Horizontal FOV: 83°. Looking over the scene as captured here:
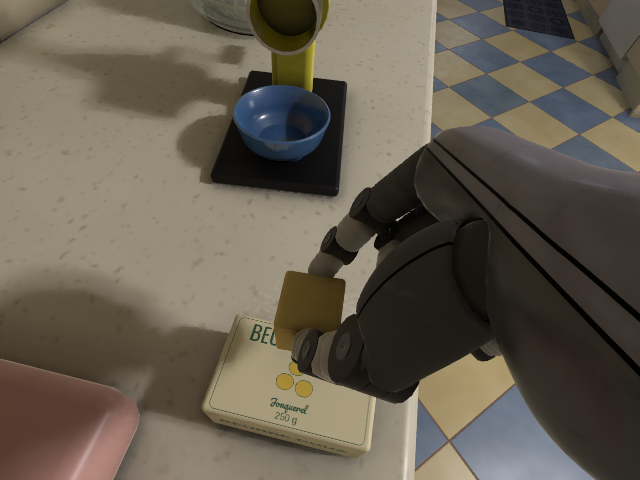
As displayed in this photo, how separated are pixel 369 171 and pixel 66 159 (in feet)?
1.04

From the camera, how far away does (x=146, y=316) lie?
27.9 centimetres

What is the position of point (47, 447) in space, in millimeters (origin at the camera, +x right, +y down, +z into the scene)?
(-139, 106, 183)

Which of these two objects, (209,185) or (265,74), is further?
(265,74)

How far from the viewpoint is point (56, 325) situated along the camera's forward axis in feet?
0.89

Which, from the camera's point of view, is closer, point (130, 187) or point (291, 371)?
point (291, 371)

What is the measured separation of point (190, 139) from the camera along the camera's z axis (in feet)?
1.32

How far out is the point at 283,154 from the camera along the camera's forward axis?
0.34 m

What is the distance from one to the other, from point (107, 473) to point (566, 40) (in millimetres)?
3527

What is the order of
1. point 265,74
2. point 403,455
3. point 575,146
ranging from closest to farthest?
point 403,455 < point 265,74 < point 575,146

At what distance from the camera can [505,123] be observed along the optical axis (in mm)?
1988

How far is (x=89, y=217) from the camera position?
0.33 m

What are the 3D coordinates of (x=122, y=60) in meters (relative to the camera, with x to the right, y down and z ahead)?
(-0.267, -0.242, 0.486)

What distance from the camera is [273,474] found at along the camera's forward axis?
0.739 ft

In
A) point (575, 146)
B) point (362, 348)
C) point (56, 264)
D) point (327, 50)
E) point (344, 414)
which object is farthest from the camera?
point (575, 146)

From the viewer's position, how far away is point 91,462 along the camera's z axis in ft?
0.61

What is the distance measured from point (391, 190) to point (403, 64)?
473mm

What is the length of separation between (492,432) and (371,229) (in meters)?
1.18

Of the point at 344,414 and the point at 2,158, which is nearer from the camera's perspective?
the point at 344,414

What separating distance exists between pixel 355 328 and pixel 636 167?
2407 mm

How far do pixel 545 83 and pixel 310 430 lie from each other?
2.75 m

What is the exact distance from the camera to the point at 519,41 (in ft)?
8.52

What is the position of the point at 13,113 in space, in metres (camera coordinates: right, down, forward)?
(-0.346, -0.143, 0.406)
